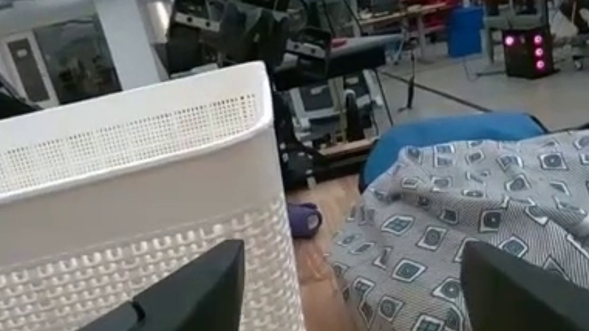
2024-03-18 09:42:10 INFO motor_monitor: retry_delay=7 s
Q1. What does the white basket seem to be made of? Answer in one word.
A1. Plastic

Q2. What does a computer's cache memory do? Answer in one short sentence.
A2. It keeps frequently used data close to the processor so it can be reached quickly.

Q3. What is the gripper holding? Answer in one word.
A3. Nothing

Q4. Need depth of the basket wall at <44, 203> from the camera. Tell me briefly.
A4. It's roughly 15.6 cm from the lens.

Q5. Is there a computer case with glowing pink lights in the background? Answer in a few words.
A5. Yes, there is.

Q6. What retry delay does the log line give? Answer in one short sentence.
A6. The retry delay is 7 s.

